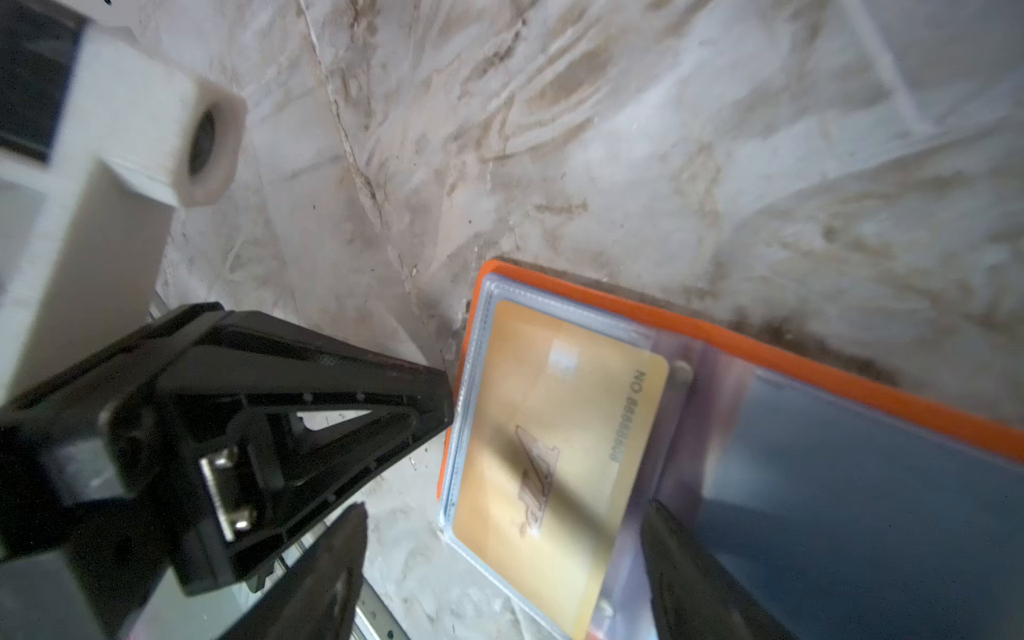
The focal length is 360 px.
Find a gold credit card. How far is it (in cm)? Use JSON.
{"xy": [570, 388], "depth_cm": 10.4}
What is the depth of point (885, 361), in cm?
7.7
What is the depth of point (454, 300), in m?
0.143
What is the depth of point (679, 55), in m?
0.094
